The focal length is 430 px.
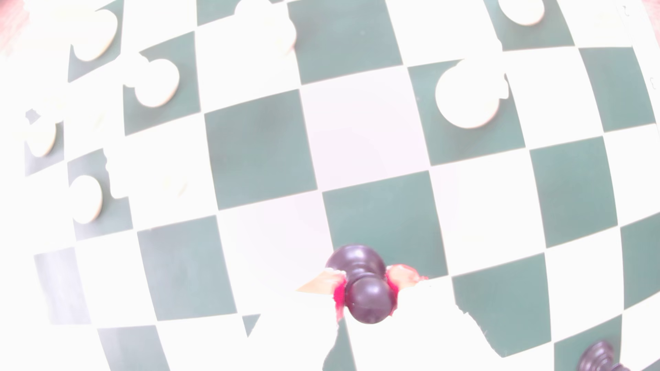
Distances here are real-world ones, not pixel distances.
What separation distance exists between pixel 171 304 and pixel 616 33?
0.217 metres

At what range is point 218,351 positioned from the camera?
0.139m

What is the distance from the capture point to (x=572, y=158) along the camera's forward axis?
0.445 feet

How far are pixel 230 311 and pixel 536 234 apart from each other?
111 millimetres

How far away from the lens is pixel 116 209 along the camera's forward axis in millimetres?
143

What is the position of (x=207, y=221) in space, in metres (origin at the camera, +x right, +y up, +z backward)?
(-0.048, -0.009, -0.141)

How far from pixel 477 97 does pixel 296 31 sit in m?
0.068

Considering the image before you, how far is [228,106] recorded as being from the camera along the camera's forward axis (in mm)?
143

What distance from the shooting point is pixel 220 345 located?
13.9 cm

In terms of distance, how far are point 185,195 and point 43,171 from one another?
0.084 metres

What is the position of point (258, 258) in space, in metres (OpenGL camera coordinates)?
(-0.030, -0.022, -0.140)

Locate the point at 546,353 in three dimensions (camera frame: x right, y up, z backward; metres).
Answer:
(0.076, -0.061, -0.134)

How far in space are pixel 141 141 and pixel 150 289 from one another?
5.7 cm

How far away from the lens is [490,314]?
135 mm

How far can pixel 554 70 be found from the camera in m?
0.137

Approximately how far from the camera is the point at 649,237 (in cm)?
13.2

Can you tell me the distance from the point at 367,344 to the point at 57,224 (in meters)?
0.141

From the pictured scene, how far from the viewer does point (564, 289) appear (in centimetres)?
13.4
